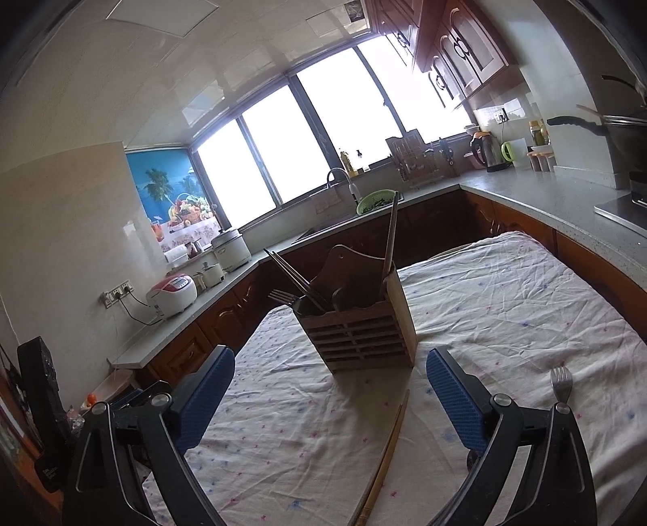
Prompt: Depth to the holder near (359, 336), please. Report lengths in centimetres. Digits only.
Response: 33.7

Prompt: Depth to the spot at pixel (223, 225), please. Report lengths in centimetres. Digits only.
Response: 249.3

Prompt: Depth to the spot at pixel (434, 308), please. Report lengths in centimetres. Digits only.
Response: 42.8

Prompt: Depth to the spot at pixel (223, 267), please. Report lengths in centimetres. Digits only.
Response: 183.8

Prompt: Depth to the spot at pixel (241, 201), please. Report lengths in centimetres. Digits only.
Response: 240.7

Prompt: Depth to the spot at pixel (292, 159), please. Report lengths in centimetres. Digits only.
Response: 212.3

